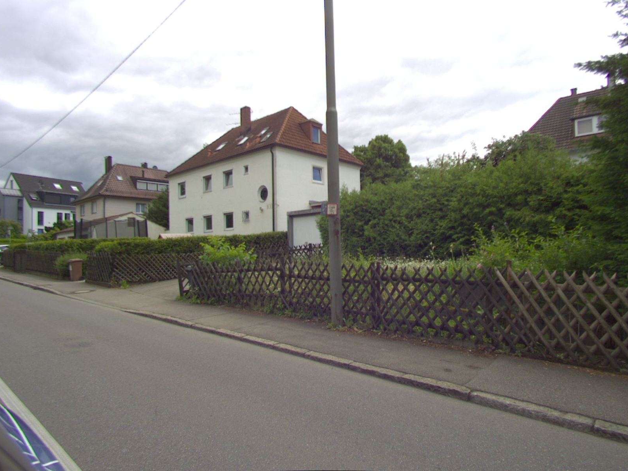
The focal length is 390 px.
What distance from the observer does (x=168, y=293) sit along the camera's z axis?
12.2 m

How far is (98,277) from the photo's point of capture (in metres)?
15.2

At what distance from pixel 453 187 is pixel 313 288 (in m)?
5.05

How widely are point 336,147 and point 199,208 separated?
2429cm

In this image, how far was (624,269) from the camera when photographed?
4.95 meters

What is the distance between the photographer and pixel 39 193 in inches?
2737

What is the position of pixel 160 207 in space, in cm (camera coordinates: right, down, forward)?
(-1384, -246, 3604)

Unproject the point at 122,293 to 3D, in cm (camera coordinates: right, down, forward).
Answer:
(-624, 183, 1305)

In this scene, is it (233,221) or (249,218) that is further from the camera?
(233,221)

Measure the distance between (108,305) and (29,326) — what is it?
9.99ft

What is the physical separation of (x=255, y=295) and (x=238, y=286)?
0.73 m

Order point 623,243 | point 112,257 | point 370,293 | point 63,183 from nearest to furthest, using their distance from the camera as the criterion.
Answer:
1. point 623,243
2. point 370,293
3. point 112,257
4. point 63,183

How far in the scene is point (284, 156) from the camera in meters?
24.0

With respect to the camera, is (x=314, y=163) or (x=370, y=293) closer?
(x=370, y=293)

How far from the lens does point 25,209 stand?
67618mm

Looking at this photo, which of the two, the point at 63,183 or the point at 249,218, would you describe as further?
the point at 63,183

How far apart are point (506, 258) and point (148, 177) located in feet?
165

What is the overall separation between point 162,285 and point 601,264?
12769 mm

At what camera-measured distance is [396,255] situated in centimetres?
1049

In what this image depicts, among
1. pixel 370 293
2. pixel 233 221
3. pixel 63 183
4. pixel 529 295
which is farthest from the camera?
pixel 63 183

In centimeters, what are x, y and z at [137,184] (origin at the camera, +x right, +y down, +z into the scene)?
(-2052, -578, 4635)

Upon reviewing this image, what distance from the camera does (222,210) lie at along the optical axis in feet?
89.5

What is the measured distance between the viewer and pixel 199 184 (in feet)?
96.2
